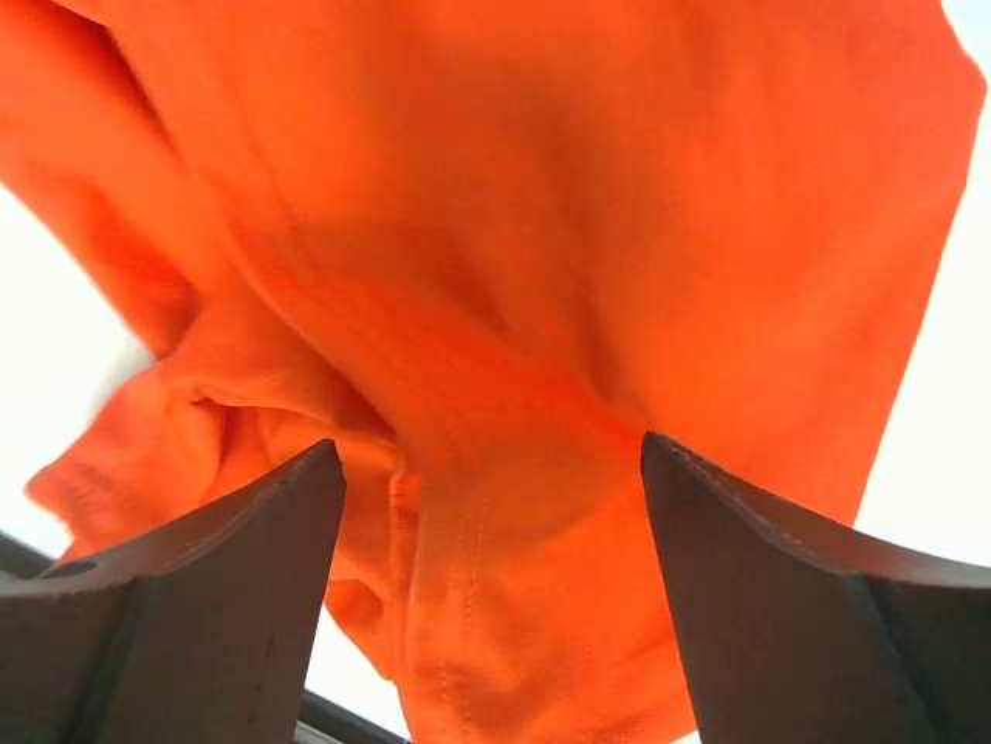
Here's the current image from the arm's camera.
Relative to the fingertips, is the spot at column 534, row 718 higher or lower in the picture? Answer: Lower
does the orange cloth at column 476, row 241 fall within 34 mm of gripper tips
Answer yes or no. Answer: No
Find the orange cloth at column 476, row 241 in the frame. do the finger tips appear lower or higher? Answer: Lower
